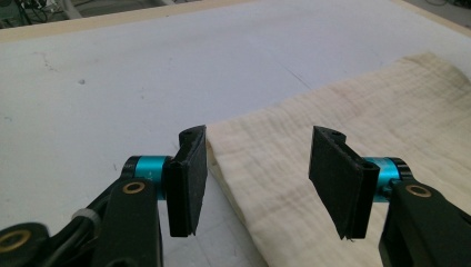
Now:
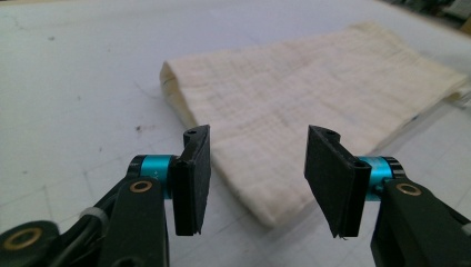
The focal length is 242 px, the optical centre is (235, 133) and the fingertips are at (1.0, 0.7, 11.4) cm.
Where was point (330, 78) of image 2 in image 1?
[387, 132]
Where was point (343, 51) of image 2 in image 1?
[401, 94]
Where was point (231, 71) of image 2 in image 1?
[270, 130]
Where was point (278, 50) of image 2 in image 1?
[325, 98]
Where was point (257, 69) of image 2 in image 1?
[300, 123]
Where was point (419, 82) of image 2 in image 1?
out of view
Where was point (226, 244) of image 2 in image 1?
out of view
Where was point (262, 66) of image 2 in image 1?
[307, 119]
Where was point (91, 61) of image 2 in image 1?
[124, 113]
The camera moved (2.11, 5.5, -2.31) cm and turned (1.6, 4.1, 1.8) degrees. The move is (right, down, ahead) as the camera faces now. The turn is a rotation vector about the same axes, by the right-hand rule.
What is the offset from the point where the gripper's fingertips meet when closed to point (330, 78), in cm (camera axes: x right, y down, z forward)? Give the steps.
Match in image 1: (387, 132)
Lens distortion: small
Without the rotation = (387, 132) rotated by (-1.6, -4.1, -1.8) degrees = (364, 134)
Shift in y = 134 - 78 = 56 px
Pixels from centre = 134 - 133 = 1 px
Depth = (focal length · move down - pixels from centre · move ahead) / shift = (242 · 5.5 - 1 · (-2.31)) / 56 = (1331 - (-2.31)) / 56 = 1333.31 / 56 = 23.8 cm
Right of the camera = (x - centre x) · depth / focal length = (330 - 235) · 23.8 / 242 = 9.3 cm
Down from the camera = (y - centre y) · depth / focal length = (78 - 133) · 23.8 / 242 = -5.4 cm
From the fingertips = (right, down, depth) - fingertips = (9.3, -5.4, 23.8) - (1.0, 0.7, 11.4) = (8.3, -6.1, 12.4) cm
Would closing now pinch that exact spot? no
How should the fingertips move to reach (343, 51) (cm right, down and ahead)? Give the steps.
Match in image 1: (401, 94)
Lens distortion: small
Without the rotation = (401, 94) rotated by (-1.6, -4.1, -1.8) degrees = (375, 98)
Shift in y = 98 - 51 = 47 px
Pixels from centre = 98 - 133 = -35 px
Depth = (focal length · move down - pixels from centre · move ahead) / shift = (242 · 5.5 - (-35) · (-2.31)) / 47 = (1331 - 80.85) / 47 = 1250.15 / 47 = 26.6 cm
Right of the camera ≈ 12.0 cm
Down from the camera ≈ -9.1 cm
From the fingertips = (right, down, depth) - fingertips = (12.0, -9.1, 26.6) - (1.0, 0.7, 11.4) = (11.0, -9.8, 15.2) cm
Would closing now pinch that exact spot? no
